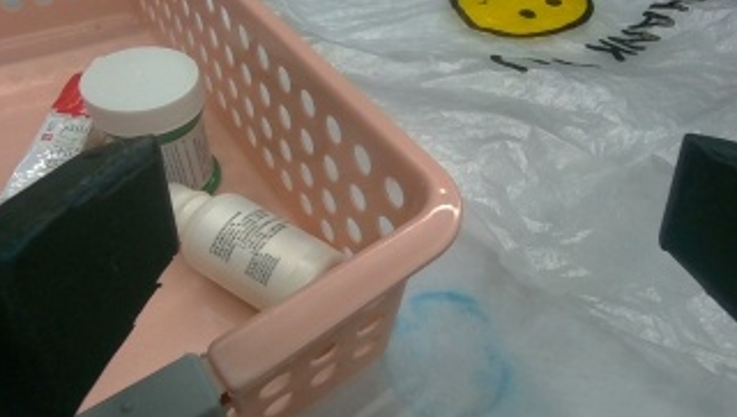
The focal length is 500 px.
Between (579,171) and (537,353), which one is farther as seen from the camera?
(579,171)

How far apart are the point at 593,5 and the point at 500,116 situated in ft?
0.535

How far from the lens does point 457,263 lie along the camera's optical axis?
20.2 cm

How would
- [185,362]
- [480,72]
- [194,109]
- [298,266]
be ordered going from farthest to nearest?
[480,72], [194,109], [298,266], [185,362]

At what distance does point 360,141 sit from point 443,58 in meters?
0.178

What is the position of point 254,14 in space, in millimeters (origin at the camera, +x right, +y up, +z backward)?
(-38, 65, -166)

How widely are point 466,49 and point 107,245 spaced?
0.273 metres

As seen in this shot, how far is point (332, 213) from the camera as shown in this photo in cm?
17.3

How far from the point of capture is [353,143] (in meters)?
0.143

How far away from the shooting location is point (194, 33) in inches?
8.84

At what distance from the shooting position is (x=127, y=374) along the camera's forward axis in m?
0.168

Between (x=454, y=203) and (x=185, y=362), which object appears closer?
(x=185, y=362)

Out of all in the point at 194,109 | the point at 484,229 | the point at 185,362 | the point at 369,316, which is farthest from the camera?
the point at 484,229

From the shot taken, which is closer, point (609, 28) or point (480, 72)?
point (480, 72)

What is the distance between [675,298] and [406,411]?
0.121 m

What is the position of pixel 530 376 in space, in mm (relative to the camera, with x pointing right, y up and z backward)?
(57, -58, -173)

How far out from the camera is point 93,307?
6.8 centimetres

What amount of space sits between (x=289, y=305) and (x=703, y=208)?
0.072m

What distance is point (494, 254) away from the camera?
0.206 metres

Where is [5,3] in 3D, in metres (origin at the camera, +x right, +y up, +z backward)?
(-0.194, 0.110, -0.269)

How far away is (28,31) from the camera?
0.281 meters

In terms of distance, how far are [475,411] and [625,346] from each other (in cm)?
6.4

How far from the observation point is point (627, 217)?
223mm
